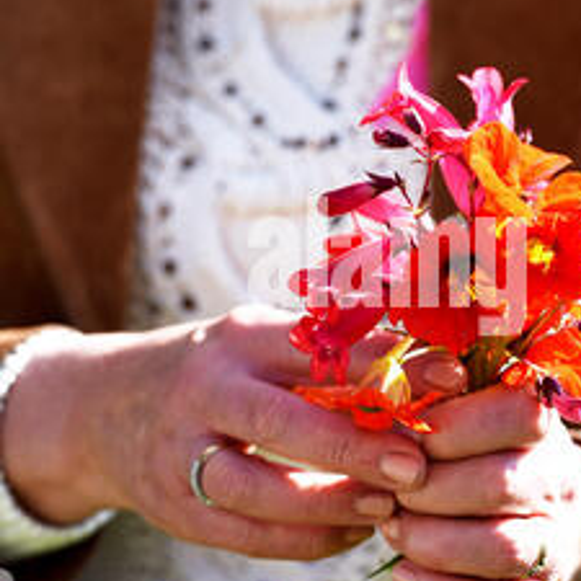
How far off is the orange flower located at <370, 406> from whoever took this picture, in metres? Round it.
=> It's roughly 0.66 metres from the lens.
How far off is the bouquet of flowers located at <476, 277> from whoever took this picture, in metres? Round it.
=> It's roughly 0.63 metres from the lens.
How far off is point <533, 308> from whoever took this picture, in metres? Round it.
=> It's roughly 0.63 metres from the lens.
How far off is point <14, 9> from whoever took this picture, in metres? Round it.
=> It's roughly 0.94 metres from the lens.
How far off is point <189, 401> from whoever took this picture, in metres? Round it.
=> It's roughly 0.74 metres from the lens.
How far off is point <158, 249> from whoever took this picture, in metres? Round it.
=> It's roughly 0.94 metres from the lens.
